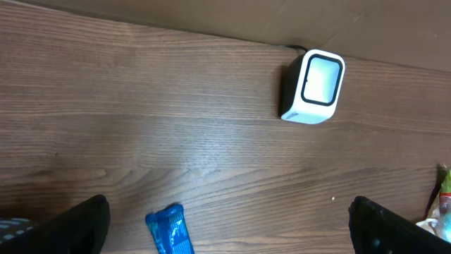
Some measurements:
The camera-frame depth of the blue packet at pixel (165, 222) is 35.6 cm.
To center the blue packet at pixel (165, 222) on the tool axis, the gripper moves 9.6 cm left and 21.7 cm down.
